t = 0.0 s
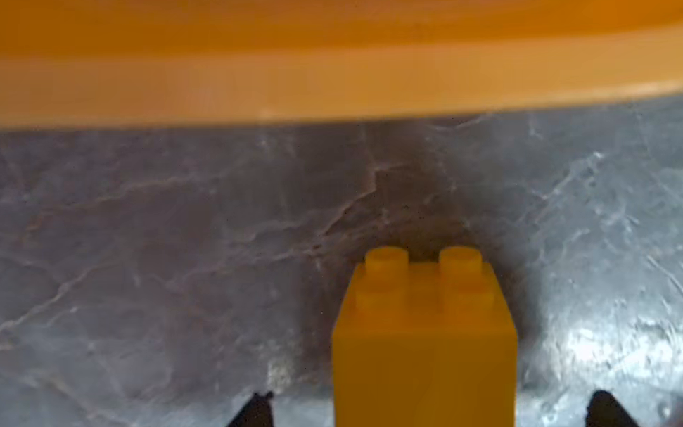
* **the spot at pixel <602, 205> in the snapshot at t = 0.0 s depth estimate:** 10.2 centimeters
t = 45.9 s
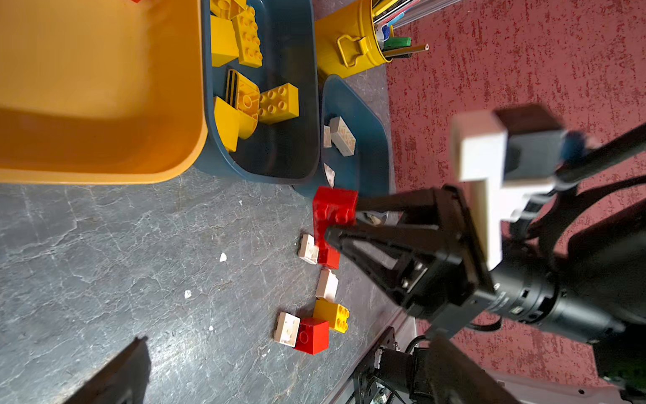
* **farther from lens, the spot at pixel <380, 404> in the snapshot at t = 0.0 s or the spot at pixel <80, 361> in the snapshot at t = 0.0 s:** the spot at pixel <80, 361> in the snapshot at t = 0.0 s
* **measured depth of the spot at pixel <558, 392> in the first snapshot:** 11.4 centimeters
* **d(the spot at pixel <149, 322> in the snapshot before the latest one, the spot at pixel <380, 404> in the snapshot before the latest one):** 6.6 centimeters
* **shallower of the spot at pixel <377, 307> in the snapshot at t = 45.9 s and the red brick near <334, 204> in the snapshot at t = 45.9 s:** the red brick near <334, 204> in the snapshot at t = 45.9 s
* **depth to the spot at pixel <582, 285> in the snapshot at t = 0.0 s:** 10.7 centimeters
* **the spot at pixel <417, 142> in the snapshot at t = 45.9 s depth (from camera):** 83.7 centimeters
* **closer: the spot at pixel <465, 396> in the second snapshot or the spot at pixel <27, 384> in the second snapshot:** the spot at pixel <465, 396> in the second snapshot
